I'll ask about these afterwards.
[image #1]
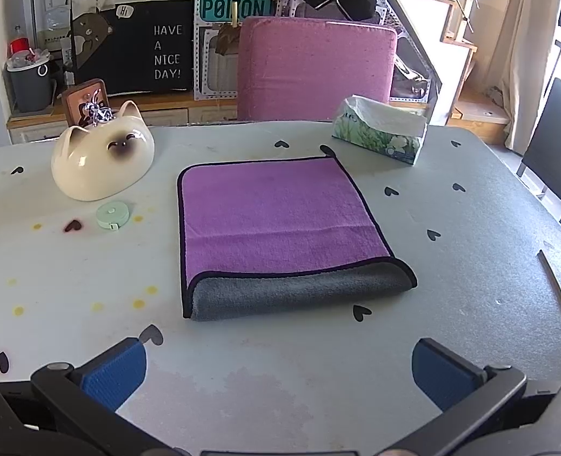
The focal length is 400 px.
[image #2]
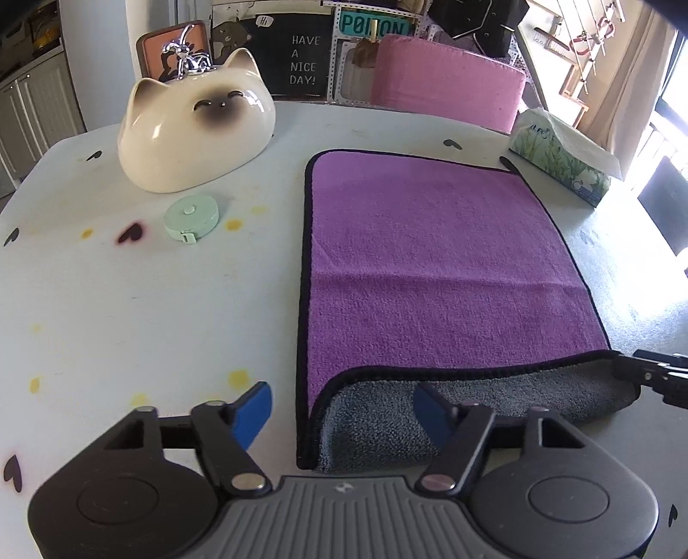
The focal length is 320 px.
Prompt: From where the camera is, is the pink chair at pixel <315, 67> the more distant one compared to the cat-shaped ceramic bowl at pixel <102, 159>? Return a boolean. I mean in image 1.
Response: True

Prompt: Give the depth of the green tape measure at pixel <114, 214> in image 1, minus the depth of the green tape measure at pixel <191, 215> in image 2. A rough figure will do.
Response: 30cm

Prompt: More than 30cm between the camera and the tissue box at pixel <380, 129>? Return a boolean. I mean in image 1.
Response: True

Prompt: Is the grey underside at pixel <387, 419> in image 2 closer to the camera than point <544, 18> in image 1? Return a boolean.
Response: True

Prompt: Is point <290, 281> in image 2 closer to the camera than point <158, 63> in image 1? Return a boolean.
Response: True

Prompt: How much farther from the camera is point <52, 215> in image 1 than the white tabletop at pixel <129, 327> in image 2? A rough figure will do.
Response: 35cm

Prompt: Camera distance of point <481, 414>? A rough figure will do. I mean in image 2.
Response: Roughly 9cm

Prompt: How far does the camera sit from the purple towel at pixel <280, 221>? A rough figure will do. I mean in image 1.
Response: Roughly 59cm

